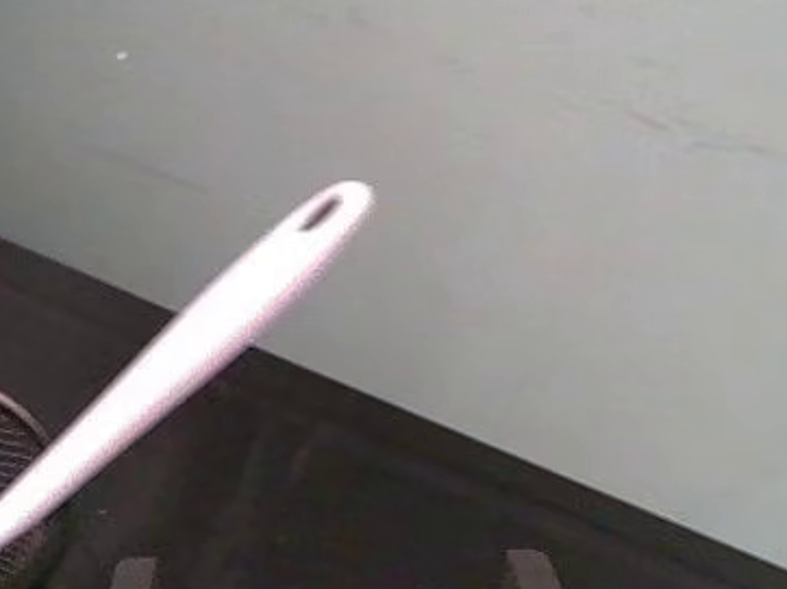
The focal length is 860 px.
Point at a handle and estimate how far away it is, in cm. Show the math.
Position in the image: (285, 264)
Endpoints: (110, 385), (151, 428)
Apparent size = √((151 − 110)² + (428 − 385)²) = 59 px
Actual size ≈ 1.3 cm
Depth = focal length × actual size ÷ apparent size = 860 × 1.3 ÷ 59 = 18.9 cm
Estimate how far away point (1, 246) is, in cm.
45.4
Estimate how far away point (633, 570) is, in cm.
37.8
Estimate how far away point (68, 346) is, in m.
0.404
